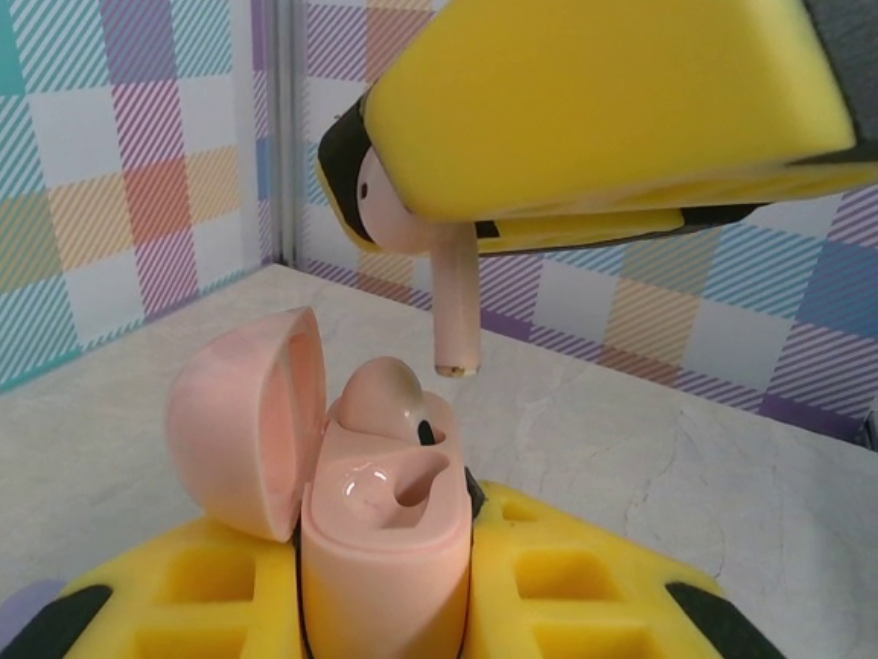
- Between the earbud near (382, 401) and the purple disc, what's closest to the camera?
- the earbud
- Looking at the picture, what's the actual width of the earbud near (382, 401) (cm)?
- 1.2 cm
